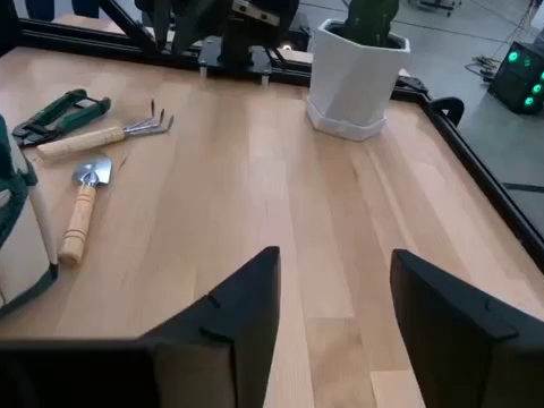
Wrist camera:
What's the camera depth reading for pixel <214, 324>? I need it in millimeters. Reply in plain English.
From the look of it, pixel <214, 324> is 65 mm from the camera.
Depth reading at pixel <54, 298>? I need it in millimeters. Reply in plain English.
The depth of pixel <54, 298> is 298 mm.
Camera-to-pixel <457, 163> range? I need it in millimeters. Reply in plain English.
Measured from the camera, pixel <457, 163> is 551 mm away.
